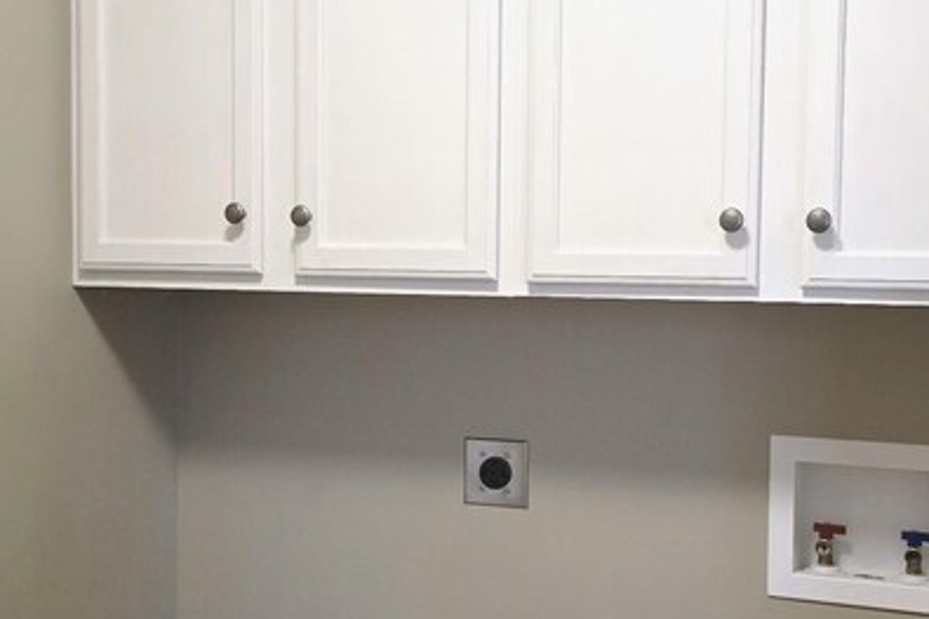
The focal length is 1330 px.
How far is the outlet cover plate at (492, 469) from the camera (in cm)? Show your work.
Opposite edges: (495, 439), (495, 507)
True span ≈ 12.0 cm
Span in pixels = 507 − 439 = 68 px
Distance from the camera = focal length × true span / span in pixels = 1330 × 12.0 / 68 = 234.7 cm
